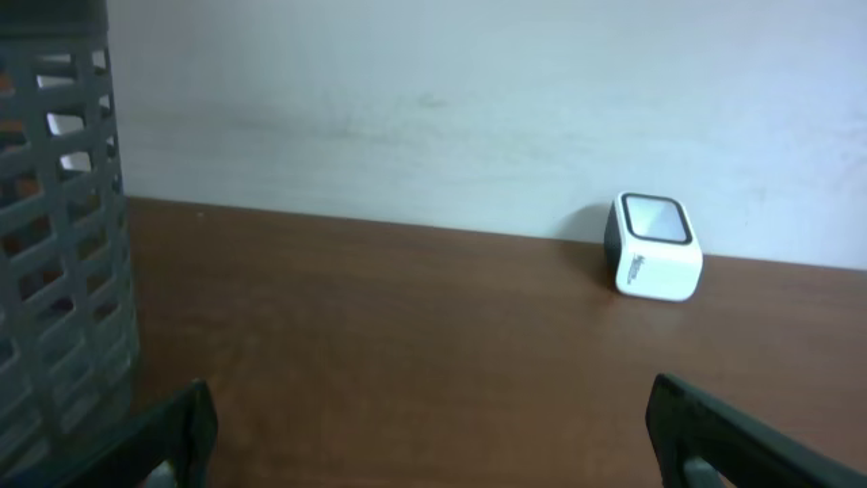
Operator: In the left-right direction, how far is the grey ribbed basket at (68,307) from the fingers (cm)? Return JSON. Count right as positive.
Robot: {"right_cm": -20.2}
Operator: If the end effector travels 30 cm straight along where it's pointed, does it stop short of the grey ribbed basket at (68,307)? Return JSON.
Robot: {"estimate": false}
